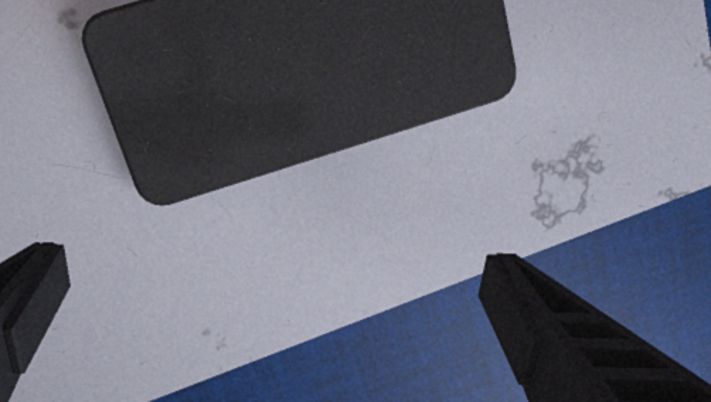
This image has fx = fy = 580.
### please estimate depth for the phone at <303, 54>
approximately 8.6 inches

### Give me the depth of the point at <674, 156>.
approximately 11.1 inches

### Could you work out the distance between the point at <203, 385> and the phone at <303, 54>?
approximately 6.0 inches

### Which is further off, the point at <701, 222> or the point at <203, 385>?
the point at <701, 222>

